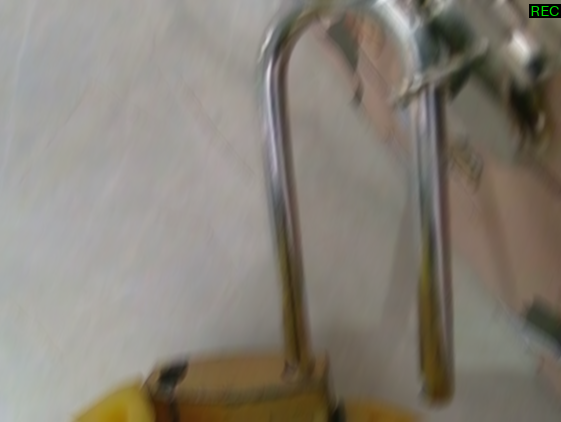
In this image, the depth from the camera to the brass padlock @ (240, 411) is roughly 8.3 cm.
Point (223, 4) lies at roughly 12.2 cm from the camera.
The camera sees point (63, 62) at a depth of 12.1 cm.
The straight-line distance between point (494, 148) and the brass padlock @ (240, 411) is 5.3 cm.
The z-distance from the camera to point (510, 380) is 10.7 cm.
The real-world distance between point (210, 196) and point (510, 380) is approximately 7.0 cm.
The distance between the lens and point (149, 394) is 8.7 cm.
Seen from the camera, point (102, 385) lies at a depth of 10.9 cm.
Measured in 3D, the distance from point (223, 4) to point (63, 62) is 3.9 cm.
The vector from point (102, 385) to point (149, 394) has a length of 2.7 cm.
